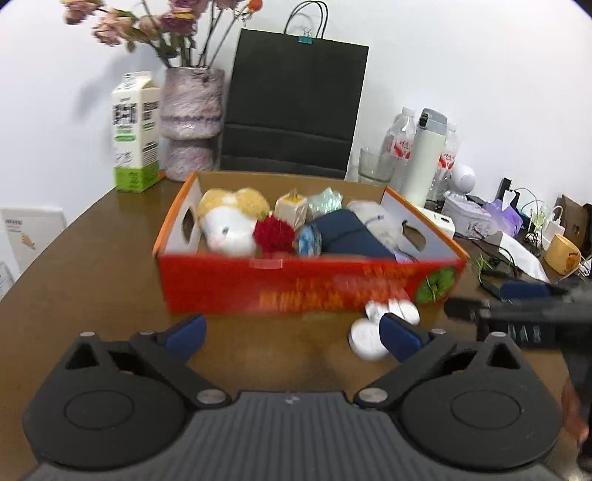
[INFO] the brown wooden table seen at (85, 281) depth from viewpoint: 0.257 metres
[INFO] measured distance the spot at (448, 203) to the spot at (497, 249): 0.151 metres
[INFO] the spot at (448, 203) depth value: 0.537 metres
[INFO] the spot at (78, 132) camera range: 0.550 metres
